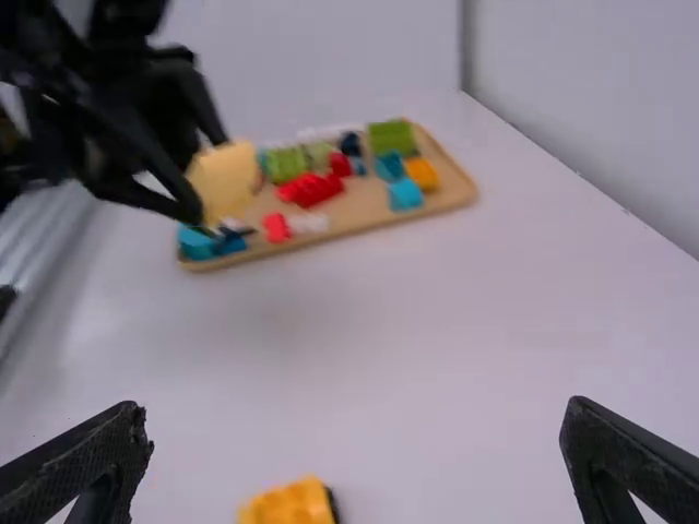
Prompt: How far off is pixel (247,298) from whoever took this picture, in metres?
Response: 0.455 m

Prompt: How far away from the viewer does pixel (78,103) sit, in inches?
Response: 8.2 in

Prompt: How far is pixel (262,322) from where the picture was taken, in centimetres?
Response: 42.4 cm

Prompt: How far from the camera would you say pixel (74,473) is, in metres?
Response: 0.072 m

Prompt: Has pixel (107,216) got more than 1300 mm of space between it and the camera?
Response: no

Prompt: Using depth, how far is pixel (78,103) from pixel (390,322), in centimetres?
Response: 28.7 cm

